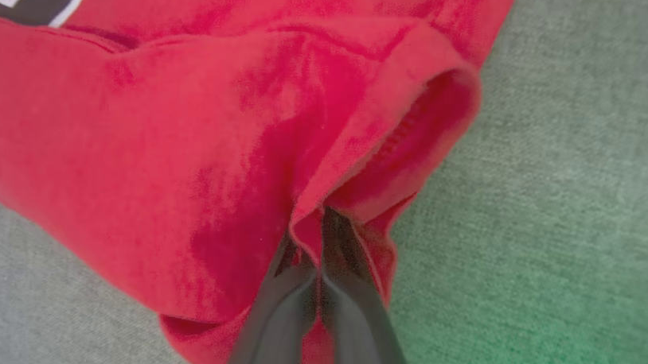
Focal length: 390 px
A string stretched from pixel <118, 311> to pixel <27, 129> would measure 0.06 m.
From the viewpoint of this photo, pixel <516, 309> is 0.09 m away.
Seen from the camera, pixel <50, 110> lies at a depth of 0.12 m.
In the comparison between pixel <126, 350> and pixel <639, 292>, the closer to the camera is pixel <639, 292>.
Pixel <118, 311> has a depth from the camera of 0.12 m.
